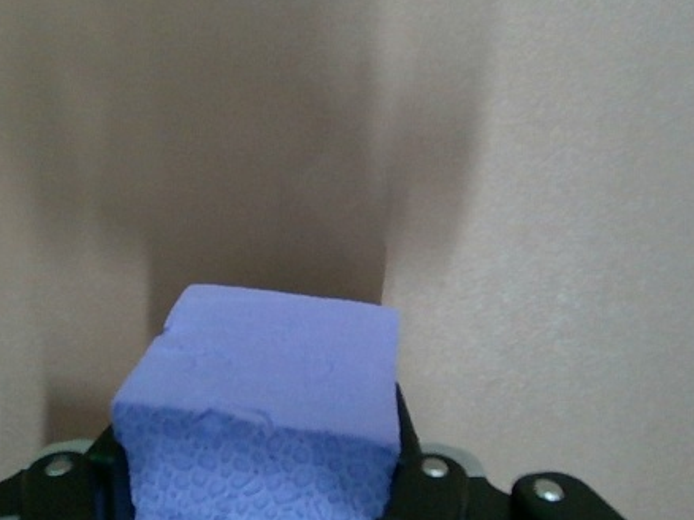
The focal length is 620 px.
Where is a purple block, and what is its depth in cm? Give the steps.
Position in the image: (257, 419)
Opposite edges: (114, 429), (398, 429)
Size in pixels = 398 − 114 = 284 px
True size ≈ 5.6 cm
Depth = focal length × true size / size in pixels = 620 × 5.6 / 284 = 12.2 cm
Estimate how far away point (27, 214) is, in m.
0.194
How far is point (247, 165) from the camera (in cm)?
18.0
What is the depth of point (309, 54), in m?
0.170
